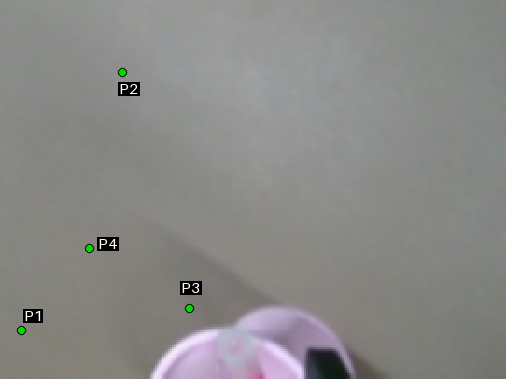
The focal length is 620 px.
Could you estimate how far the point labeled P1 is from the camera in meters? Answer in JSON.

{"answer_m": 0.428}

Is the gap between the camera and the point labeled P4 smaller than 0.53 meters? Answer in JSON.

{"answer": true}

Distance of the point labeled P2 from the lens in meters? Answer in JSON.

{"answer_m": 0.407}

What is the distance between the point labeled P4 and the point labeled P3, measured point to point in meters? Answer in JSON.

{"answer_m": 0.082}

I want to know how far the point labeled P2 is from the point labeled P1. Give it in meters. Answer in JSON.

{"answer_m": 0.198}

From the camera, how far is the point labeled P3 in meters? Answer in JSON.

{"answer_m": 0.392}

